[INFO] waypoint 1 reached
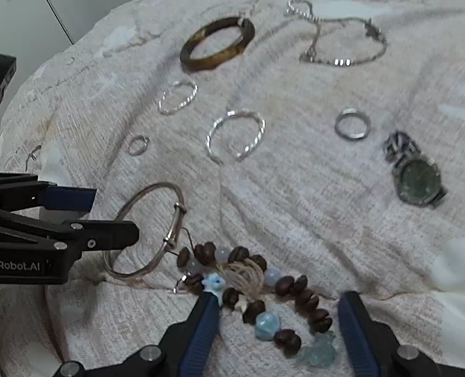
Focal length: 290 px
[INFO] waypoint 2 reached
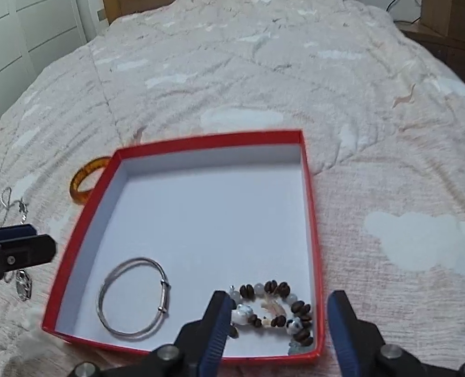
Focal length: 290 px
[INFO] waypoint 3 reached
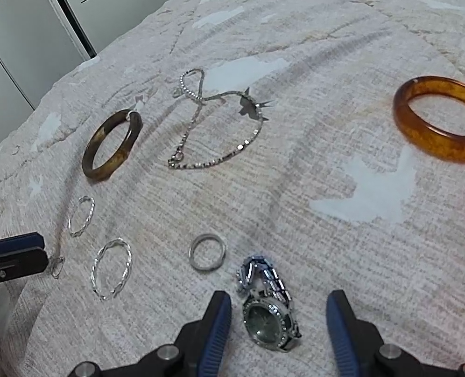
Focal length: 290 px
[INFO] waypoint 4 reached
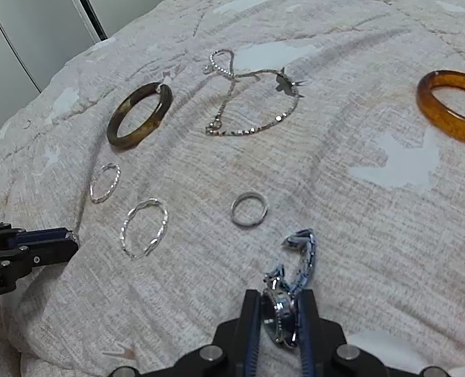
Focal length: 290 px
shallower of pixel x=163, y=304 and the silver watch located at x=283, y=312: silver watch located at x=283, y=312
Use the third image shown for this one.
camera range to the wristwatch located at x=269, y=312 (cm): 10.8
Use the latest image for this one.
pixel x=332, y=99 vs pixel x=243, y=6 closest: pixel x=332, y=99
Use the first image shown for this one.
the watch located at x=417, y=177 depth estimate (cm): 11.5
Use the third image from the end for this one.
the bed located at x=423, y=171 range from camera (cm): 23.9
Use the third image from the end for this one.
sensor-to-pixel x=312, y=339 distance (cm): 15.5
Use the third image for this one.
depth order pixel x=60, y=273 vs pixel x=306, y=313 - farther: pixel x=60, y=273
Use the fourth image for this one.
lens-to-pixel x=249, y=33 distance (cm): 30.8
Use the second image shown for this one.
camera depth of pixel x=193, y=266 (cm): 22.6
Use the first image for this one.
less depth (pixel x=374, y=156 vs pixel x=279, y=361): pixel x=279, y=361
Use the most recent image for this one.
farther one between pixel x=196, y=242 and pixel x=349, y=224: pixel x=196, y=242
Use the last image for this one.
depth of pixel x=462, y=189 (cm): 11.5
